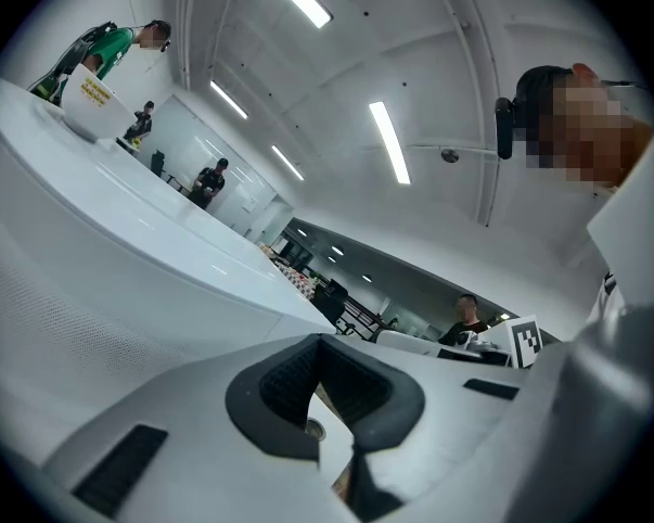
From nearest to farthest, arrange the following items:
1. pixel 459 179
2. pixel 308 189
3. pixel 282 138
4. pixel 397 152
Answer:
pixel 397 152 → pixel 459 179 → pixel 282 138 → pixel 308 189

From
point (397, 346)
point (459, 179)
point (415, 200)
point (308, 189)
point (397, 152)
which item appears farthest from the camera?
point (308, 189)

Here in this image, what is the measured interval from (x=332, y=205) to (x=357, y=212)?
36.36 inches

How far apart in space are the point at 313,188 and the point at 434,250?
168.75 inches

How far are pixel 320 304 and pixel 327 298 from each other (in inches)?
4.54

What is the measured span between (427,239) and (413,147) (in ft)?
5.97

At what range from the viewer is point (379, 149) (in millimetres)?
2791

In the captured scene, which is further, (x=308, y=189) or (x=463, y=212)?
(x=308, y=189)

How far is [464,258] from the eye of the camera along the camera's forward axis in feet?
8.18

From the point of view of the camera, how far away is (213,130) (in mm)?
3172

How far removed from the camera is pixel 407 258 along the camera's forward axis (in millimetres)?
3077

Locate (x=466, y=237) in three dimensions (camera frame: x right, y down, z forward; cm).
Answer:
(260.1, -42.8, 253.2)

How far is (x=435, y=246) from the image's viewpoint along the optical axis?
9.340 feet

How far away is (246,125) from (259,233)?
345.8 centimetres

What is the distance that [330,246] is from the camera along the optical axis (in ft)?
17.66

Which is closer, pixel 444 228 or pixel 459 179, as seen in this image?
pixel 459 179

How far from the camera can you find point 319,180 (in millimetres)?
5153

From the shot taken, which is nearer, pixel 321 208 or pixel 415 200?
pixel 415 200

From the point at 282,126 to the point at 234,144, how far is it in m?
1.50

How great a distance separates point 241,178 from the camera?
419.6 centimetres

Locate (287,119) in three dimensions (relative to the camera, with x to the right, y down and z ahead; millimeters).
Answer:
(-989, -3735, 3409)

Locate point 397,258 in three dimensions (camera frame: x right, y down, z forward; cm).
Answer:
(143.1, -4.9, 320.6)

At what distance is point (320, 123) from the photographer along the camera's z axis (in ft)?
10.01
